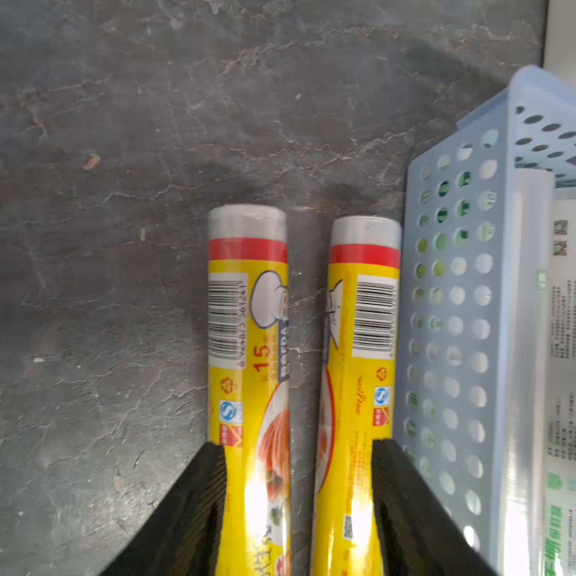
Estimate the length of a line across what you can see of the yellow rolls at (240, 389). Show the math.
Real size ≈ 3.7 cm
Endpoints: (209, 390), (288, 389)
Size in pixels = √((288 - 209)² + (390 - 389)²) = 79 px
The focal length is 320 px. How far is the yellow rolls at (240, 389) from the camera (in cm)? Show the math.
Distance = focal length · real size / size in pixels = 320 · 3.7 / 79 = 15.0 cm
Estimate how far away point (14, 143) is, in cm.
14.8
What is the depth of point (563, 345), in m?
0.218
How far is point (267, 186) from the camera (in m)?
0.191
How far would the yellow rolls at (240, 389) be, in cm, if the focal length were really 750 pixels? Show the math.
Distance = focal length · real size / size in pixels = 750 · 3.7 / 79 = 35.1 cm
